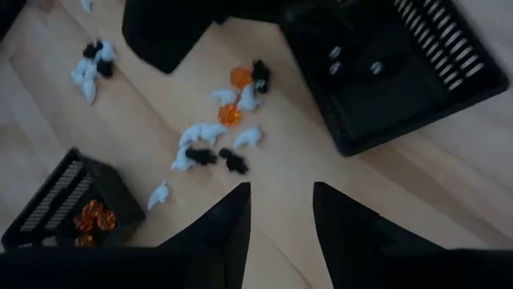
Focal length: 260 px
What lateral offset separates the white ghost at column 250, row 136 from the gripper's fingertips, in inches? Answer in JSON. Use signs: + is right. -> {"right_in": -0.7}
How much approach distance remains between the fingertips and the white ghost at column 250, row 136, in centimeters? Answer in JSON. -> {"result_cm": 15.6}
